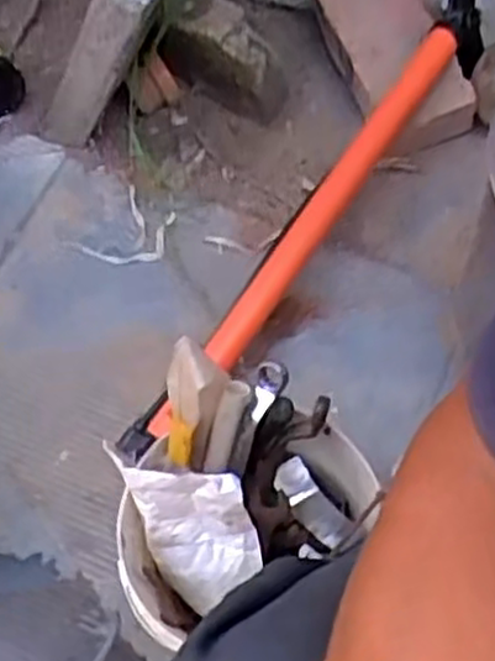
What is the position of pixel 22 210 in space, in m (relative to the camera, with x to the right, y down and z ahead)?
(-0.255, -0.132, 1.058)

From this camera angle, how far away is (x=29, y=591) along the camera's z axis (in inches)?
33.57

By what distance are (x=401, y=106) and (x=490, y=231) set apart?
20.4 centimetres

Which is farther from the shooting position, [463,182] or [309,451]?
[463,182]

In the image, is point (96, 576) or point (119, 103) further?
point (119, 103)

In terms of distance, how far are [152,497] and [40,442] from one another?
12.43 inches

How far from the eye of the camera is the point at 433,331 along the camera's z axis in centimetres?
91.4

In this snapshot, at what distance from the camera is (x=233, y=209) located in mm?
1031

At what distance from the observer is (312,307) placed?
38.10 inches

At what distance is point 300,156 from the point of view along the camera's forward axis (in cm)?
107.2

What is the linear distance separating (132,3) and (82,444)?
414 millimetres

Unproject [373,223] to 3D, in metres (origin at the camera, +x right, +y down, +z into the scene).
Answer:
(0.139, -0.116, 1.012)

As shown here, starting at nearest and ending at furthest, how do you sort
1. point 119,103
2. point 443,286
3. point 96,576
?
point 96,576 < point 443,286 < point 119,103

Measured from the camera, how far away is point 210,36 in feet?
3.254

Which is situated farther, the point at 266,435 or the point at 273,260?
the point at 273,260

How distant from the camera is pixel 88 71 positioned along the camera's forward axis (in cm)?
91.7

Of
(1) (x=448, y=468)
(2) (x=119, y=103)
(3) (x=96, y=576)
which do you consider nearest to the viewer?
(1) (x=448, y=468)

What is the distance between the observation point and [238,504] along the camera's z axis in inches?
24.77

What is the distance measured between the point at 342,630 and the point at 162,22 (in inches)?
30.52

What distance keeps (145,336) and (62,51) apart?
1.284ft

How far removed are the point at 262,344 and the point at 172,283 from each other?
5.15 inches

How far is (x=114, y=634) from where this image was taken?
0.803 metres

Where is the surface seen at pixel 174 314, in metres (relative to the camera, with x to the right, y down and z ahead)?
(-0.080, -0.016, 1.003)
